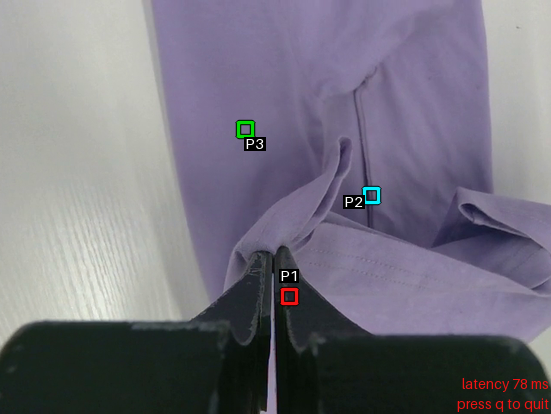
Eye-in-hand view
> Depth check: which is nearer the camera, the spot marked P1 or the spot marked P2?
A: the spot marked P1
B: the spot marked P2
A: the spot marked P1
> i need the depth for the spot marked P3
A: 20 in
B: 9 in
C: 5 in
B: 9 in
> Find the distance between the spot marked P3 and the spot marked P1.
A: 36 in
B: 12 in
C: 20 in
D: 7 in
D: 7 in
